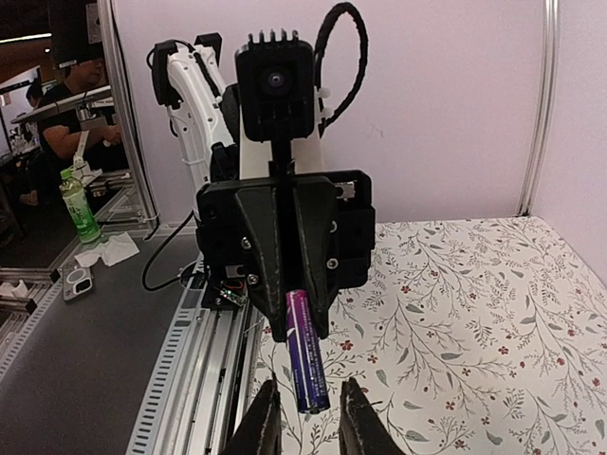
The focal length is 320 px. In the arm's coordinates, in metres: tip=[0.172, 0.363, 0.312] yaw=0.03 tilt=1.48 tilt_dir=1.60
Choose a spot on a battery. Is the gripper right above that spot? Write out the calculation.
Battery: at (302, 338)
Going straight down, the gripper lands at: (309, 390)
Offset right in the image ~ -0.002 m
Offset up in the image ~ 0.013 m
Image right, in the arm's axes = (cos(yaw), sin(yaw)) = (cos(0.03), sin(0.03)) = (1.000, 0.030)
Image up, in the arm's axes = (-sin(yaw), cos(yaw)) = (-0.030, 1.000)
Move = offset right * image right + offset up * image up = -0.002 * (1.000, 0.030) + 0.013 * (-0.030, 1.000) = (-0.002, 0.013) m
Target = tip + move = (0.172, 0.363) + (-0.002, 0.013) = (0.170, 0.376) m
Distance to move = sqrt((-0.002)**2 + 0.013**2) = 0.013 m
Lined up (within 0.02 m)? 0.013 < 0.02, so yes
